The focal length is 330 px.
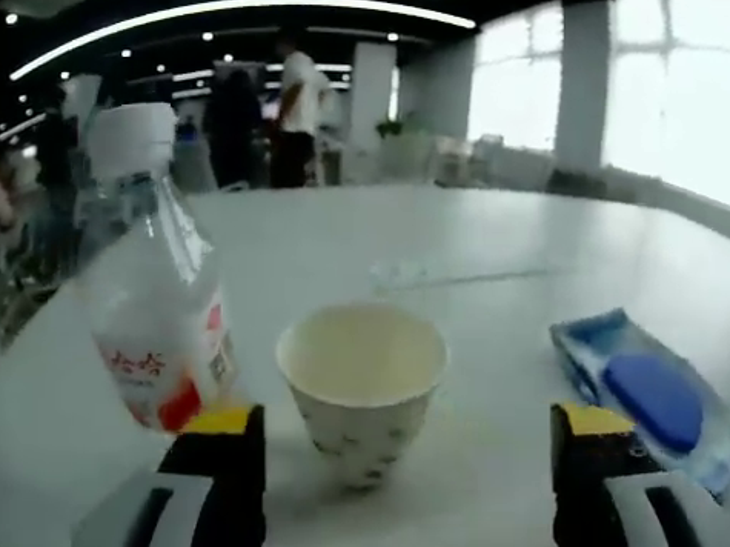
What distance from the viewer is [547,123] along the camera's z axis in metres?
2.697

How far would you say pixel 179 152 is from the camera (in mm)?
2024

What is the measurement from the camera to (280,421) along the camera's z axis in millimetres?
185

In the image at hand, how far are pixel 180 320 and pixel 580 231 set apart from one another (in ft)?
2.499

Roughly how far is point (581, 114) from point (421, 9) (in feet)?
7.728

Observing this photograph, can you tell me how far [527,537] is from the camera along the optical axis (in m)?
0.106

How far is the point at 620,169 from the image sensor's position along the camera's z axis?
1.884m

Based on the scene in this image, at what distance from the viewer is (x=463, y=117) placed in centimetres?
409.7

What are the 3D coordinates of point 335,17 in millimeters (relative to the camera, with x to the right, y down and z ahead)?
(-579, -3840, 3807)

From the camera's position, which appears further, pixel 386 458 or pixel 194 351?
pixel 386 458

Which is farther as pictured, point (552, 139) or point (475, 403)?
point (552, 139)

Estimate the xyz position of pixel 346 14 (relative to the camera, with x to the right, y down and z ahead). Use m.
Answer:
(-0.419, -3.889, 3.787)

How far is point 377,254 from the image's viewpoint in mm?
442

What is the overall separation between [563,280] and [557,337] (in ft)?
0.599

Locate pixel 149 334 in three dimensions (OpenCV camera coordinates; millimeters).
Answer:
(-71, 19, 88)

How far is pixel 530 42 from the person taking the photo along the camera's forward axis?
102.19 inches

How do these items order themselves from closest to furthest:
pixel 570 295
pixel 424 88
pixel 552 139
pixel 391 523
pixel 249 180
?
pixel 391 523
pixel 570 295
pixel 249 180
pixel 552 139
pixel 424 88

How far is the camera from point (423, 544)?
0.112 meters

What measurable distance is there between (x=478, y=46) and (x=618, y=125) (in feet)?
8.552

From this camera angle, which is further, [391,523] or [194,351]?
[391,523]

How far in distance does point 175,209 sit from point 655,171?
271.4 centimetres

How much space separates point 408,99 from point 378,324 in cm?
655.7

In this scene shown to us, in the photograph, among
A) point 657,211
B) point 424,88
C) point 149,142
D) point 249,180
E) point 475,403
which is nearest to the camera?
point 149,142
